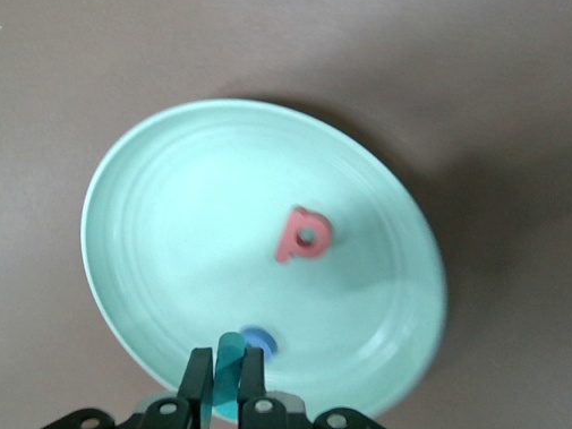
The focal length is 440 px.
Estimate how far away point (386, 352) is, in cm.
23.0
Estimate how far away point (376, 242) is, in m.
0.21
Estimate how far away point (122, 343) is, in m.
0.27
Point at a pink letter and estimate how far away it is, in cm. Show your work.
Position in the image: (307, 233)
Edges: (283, 232), (326, 247)
Span in the image = √((326 − 283)² + (247 − 232)²) = 46 px
Physical span ≈ 2.3 cm
Distance = focal length × physical span / span in the image = 440 × 2.3 / 46 = 22.0 cm
